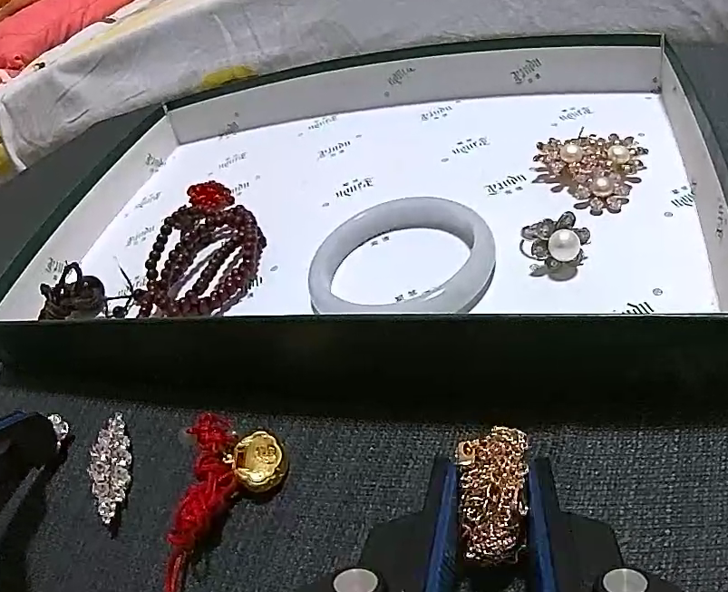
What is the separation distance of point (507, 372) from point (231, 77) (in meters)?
0.53

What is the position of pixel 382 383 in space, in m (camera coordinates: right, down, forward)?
(0.005, 0.025, 0.162)

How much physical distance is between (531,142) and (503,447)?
0.578 ft

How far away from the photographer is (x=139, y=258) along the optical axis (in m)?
0.28

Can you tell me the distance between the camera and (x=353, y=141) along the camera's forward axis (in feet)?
0.98

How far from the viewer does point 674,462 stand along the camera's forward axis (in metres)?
0.12

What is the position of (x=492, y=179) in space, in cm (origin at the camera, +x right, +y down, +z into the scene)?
(5.5, -5.1, 23.5)

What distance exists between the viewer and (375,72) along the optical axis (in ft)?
1.02

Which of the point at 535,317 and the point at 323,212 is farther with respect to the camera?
the point at 323,212

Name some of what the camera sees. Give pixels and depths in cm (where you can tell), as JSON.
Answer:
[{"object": "gold pearl brooch", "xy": [593, 162], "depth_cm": 21.3}, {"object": "box", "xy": [375, 357], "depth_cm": 15.3}, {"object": "bangle", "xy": [402, 257]}, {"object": "pearl ring", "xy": [558, 244]}, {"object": "bunched gold chain", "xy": [493, 493]}]

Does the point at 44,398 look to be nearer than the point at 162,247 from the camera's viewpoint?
Yes

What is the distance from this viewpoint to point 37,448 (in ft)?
0.59

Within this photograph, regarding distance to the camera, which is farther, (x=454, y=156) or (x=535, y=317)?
(x=454, y=156)

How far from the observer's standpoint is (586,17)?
1.336 ft

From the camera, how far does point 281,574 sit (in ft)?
0.45

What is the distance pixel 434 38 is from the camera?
471 mm

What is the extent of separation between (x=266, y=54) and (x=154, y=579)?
1.712 ft

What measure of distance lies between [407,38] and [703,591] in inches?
19.43
